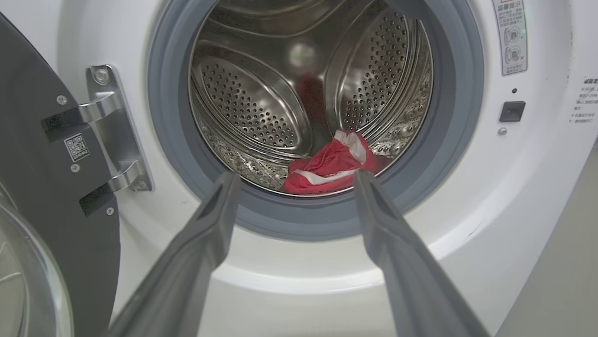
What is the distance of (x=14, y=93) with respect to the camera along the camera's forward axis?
0.652ft

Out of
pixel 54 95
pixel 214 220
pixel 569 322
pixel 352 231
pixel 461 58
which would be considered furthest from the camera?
pixel 569 322

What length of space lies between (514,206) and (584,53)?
175 millimetres

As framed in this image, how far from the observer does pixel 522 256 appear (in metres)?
0.386

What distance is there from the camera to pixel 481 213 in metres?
0.357

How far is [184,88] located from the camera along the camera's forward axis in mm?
303

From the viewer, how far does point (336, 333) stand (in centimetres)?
46.4

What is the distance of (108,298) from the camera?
0.295 metres

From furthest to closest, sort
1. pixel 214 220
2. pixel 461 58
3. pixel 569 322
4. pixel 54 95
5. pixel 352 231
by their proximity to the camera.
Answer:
pixel 569 322 > pixel 352 231 > pixel 461 58 > pixel 54 95 > pixel 214 220

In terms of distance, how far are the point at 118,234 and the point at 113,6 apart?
0.217 m

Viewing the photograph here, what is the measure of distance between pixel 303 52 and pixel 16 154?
0.531m

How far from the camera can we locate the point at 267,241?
1.276ft

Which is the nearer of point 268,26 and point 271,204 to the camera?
point 271,204

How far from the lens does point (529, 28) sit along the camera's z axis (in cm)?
25.9

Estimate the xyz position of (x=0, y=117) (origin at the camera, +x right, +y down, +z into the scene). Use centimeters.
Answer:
(-20.5, -3.5, 19.3)

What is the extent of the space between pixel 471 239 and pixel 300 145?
0.459m

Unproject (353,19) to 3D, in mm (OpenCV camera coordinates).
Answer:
(113, -312, 601)

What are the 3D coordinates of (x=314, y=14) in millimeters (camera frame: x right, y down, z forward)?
(31, -315, 587)

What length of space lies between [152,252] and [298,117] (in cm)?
44.5

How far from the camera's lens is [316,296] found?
0.413m

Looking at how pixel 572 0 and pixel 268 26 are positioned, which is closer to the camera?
pixel 572 0

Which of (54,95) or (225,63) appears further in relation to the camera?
(225,63)

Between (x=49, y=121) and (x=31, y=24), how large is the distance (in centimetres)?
8.9
